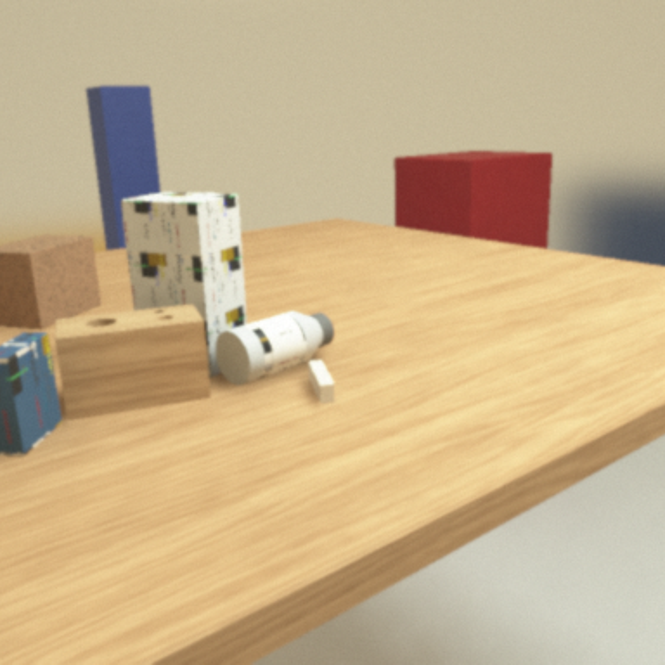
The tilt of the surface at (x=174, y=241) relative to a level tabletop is 90°.
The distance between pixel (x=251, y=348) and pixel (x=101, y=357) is 11 centimetres.
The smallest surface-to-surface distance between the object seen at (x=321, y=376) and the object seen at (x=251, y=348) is 2 centimetres.
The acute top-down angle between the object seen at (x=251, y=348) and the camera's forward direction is 45°.
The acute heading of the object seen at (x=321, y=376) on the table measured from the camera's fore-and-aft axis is 10°.
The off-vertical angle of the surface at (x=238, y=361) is 0°.
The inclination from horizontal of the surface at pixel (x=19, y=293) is 90°.
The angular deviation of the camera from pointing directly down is 73°.
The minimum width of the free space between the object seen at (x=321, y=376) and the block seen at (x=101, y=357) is 8 centimetres.
